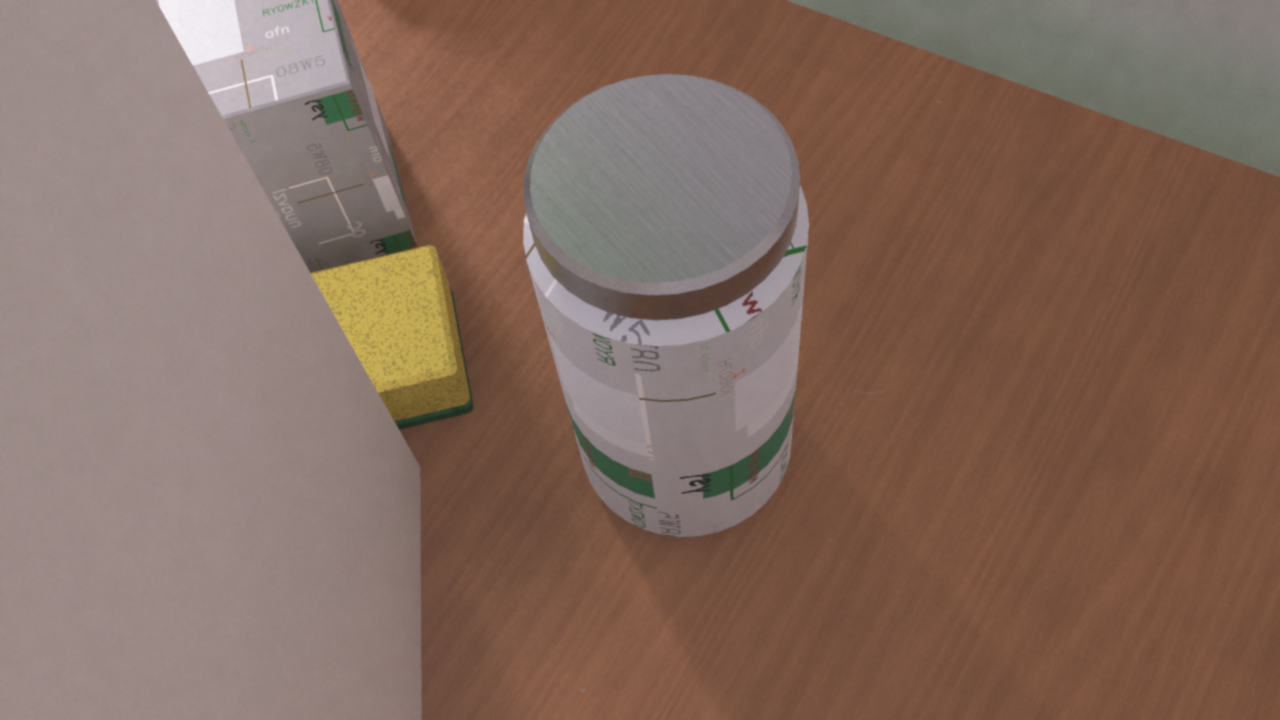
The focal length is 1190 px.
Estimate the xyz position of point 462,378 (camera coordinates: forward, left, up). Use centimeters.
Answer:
(41.4, 6.2, -0.6)

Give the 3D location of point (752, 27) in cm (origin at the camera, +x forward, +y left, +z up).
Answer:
(51.2, -4.8, 14.3)

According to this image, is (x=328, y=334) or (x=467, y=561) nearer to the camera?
(x=328, y=334)

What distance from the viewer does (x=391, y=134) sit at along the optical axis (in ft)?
1.63

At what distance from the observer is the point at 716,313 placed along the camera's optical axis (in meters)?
0.28

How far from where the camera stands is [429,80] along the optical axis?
511mm

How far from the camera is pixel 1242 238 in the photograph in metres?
0.44

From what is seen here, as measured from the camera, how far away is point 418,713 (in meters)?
0.37

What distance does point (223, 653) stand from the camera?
0.740 ft

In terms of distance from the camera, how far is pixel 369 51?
522mm

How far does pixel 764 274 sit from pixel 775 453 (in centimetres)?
10.3

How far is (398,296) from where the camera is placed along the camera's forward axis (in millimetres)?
419

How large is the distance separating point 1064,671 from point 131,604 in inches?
11.15

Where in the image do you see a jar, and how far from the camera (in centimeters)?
(672, 294), 27.1 centimeters

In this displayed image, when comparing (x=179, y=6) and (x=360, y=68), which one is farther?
(x=360, y=68)

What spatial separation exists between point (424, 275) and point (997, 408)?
8.11 inches

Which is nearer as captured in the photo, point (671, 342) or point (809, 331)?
point (671, 342)

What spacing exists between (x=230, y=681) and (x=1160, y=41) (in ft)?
1.46
